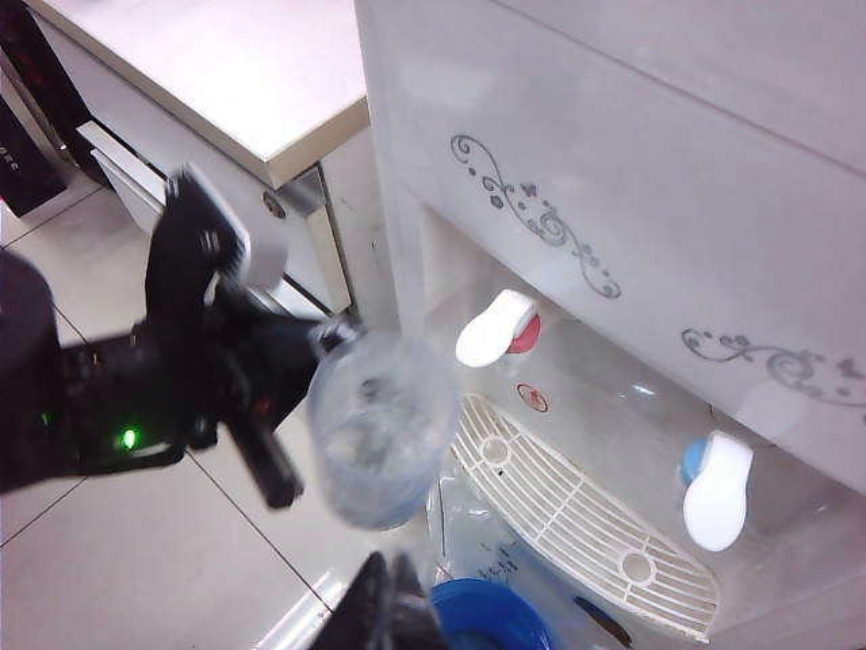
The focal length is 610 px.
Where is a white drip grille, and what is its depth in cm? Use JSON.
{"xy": [563, 515], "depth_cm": 42.9}
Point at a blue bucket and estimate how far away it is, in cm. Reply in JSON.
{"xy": [482, 615], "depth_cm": 80.0}
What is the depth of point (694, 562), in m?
0.407
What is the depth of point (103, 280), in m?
1.419
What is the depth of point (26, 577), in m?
1.010
